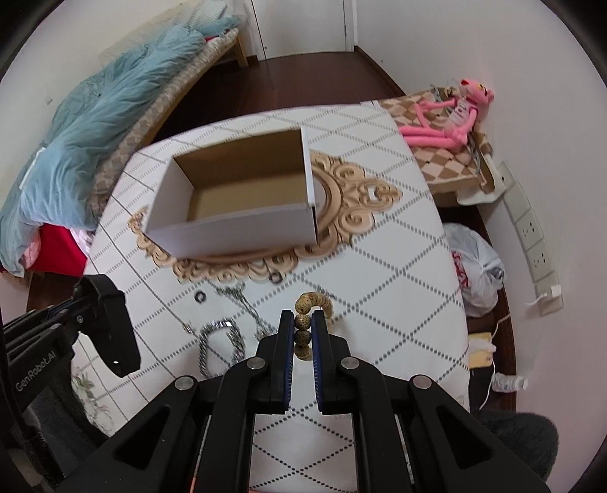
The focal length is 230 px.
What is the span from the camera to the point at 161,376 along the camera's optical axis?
0.681ft

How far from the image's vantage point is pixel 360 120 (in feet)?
1.126

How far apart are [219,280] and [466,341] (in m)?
0.280

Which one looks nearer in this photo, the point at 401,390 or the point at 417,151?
the point at 401,390

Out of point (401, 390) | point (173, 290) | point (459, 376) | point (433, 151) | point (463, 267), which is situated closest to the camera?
point (401, 390)

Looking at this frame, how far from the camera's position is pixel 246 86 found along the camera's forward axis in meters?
1.379

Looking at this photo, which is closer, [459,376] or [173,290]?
[459,376]

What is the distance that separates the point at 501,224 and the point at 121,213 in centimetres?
96.6

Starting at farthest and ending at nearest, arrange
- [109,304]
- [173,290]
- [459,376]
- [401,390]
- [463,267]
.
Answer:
[463,267] → [173,290] → [459,376] → [109,304] → [401,390]

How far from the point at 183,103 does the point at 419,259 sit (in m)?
2.065

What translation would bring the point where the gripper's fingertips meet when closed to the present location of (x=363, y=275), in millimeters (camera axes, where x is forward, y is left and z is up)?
(104, -62, 18)

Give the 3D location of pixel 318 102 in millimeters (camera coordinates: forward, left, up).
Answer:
(1145, -92, 903)

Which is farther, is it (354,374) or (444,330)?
(444,330)

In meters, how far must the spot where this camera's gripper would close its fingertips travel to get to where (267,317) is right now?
0.107

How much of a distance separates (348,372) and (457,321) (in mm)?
199

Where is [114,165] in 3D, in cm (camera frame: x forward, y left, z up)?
(45.3, 52.2, 25.4)

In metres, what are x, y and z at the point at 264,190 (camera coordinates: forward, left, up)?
(0.292, 0.048, 0.086)

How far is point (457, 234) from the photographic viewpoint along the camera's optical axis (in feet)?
1.913

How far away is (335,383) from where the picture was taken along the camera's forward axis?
0.223 feet

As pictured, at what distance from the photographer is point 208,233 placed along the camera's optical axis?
225 mm

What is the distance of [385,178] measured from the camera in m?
0.283

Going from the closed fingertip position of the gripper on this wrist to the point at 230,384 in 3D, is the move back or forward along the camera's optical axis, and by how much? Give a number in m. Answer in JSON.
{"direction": "back", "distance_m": 0.067}

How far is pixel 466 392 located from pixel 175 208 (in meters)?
0.401

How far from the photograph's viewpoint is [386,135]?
0.321m

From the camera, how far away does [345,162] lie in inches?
11.91

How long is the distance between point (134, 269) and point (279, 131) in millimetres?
271

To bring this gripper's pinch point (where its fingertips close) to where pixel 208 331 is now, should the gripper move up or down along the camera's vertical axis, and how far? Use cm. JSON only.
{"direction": "down", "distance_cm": 4.2}
